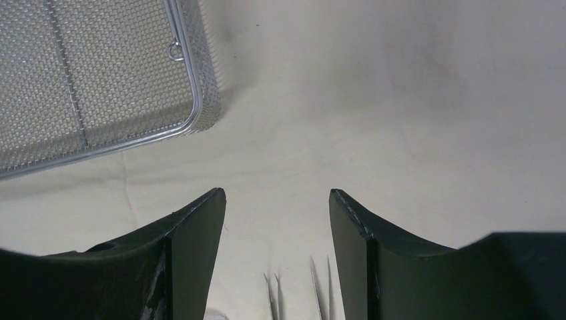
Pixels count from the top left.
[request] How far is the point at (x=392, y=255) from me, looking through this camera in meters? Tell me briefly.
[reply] 0.062 metres or so.
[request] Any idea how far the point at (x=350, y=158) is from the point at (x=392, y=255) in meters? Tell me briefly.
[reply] My estimate is 0.216 metres.
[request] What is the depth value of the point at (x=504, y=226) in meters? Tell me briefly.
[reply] The camera is 0.257 metres from the point at (x=504, y=226).
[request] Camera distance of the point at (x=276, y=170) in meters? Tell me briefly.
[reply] Around 0.288 metres.
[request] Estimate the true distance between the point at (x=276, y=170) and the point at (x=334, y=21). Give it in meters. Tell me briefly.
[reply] It comes to 0.151 metres.
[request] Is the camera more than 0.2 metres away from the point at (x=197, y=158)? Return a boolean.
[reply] true
